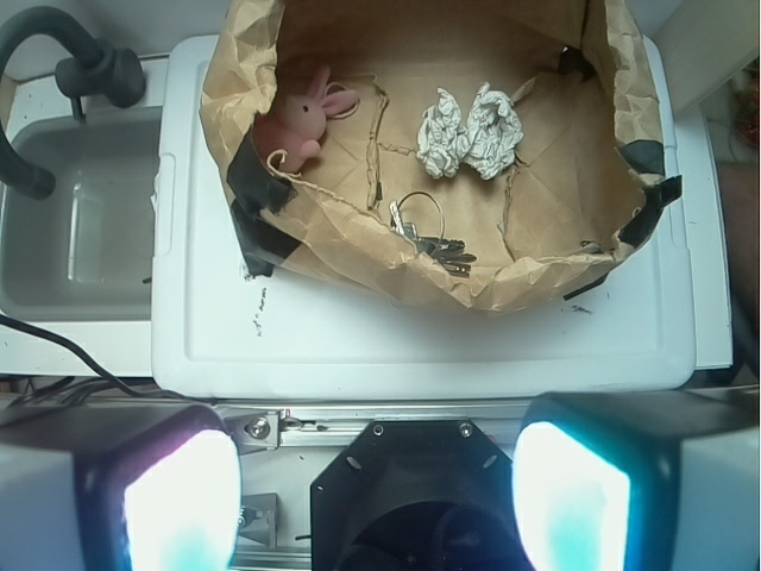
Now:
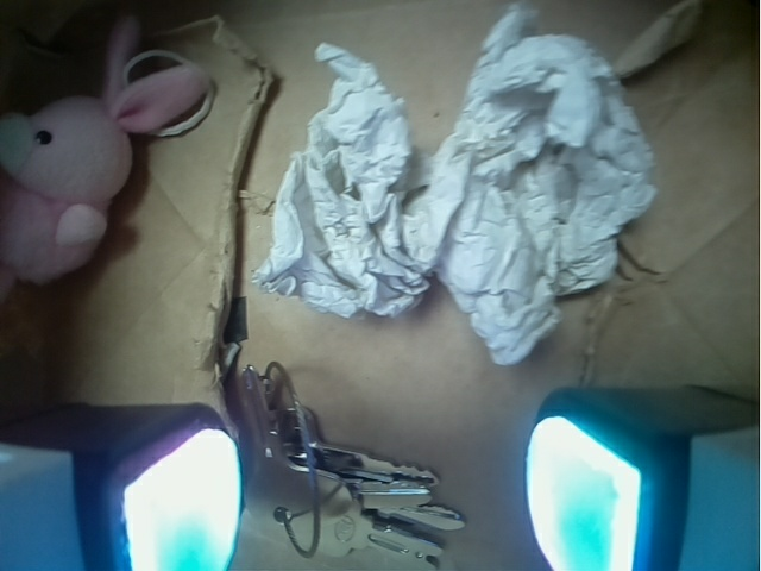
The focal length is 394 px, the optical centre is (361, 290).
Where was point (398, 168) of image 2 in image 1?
[457, 124]
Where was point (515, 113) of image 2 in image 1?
[487, 110]
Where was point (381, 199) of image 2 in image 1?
[453, 132]
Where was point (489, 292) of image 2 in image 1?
[484, 158]
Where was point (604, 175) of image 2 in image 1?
[509, 129]
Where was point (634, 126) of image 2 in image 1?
[516, 115]
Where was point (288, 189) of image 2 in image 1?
[424, 129]
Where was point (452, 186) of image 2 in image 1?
[475, 126]
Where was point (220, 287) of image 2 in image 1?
[374, 175]
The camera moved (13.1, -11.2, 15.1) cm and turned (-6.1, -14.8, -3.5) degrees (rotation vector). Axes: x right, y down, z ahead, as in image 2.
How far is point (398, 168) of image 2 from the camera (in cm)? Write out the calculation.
In image 1: (457, 124)
Lens distortion: small
Corrected for the turn = (457, 124) rotated by (6.1, 14.8, 3.5) degrees = (598, 60)
Parallax in x = 598 − 398 = 200 px
Pixels from centre = 598 − 361 = 237 px
Depth = (focal length × move right − pixels from centre × move ahead) / parallax = (394 × 13.1 − 237 × 15.1) / 200 = (5161.4 − 3578.7) / 200 = 1582.7 / 200 = 7.9 cm
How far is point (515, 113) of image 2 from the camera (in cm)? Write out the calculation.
In image 1: (487, 110)
Lens distortion: small
Corrected for the turn = (487, 110) rotated by (6.1, 14.8, 3.5) degrees = (640, 40)
Parallax in x = 640 − 515 = 125 px
Pixels from centre = 640 − 361 = 279 px
Depth = (focal length × move right − pixels from centre × move ahead) / parallax = (394 × 13.1 − 279 × 15.1) / 125 = (5161.4 − 4212.9) / 125 = 948.5 / 125 = 7.6 cm
